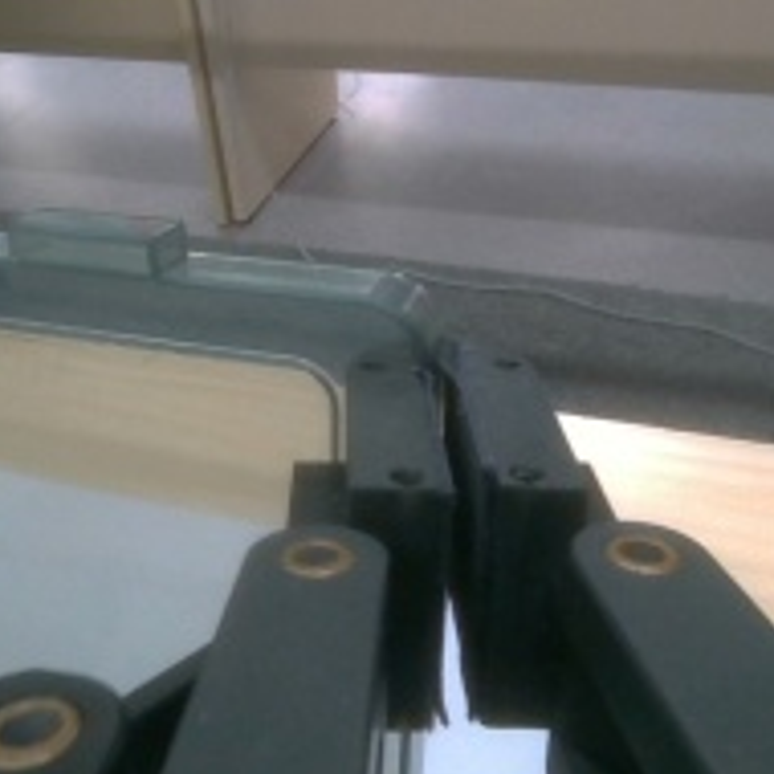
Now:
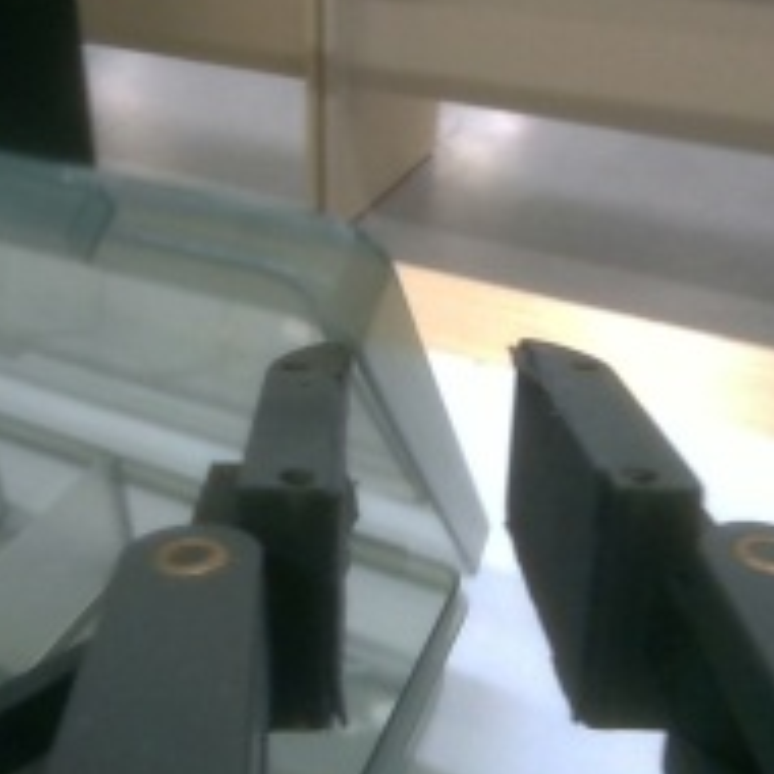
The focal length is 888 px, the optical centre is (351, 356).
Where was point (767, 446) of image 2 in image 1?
hidden
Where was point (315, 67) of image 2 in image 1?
[196, 50]
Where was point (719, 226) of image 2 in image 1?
[636, 158]
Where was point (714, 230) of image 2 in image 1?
[632, 163]
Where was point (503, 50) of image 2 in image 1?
[391, 10]
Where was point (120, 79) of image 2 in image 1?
out of view
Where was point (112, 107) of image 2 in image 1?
out of view
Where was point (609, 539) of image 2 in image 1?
on the gripper
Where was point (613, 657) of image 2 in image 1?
on the gripper
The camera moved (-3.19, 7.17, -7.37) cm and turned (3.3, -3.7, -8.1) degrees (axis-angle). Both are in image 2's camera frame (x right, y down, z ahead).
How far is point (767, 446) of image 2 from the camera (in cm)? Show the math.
Same point in image 1: hidden, so can't triangulate
Depth ≈ 30.1 cm
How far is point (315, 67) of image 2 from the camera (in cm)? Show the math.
Same point in image 1: (196, 50)
Lens distortion: small
Corrected for the turn = (196, 50) rotated by (-3.3, 3.7, 8.1) degrees = (296, 94)
Disparity in y = 94 - 67 = 27 px
Pixels from centre = 94 - 356 = -262 px
Depth = (focal length * move down - pixels from centre * move ahead) / disparity = (888 * 7.17 - (-262) * (-7.37)) / 27 = (6366.96 - 1930.94) / 27 = 4436.02 / 27 = 164.3 cm
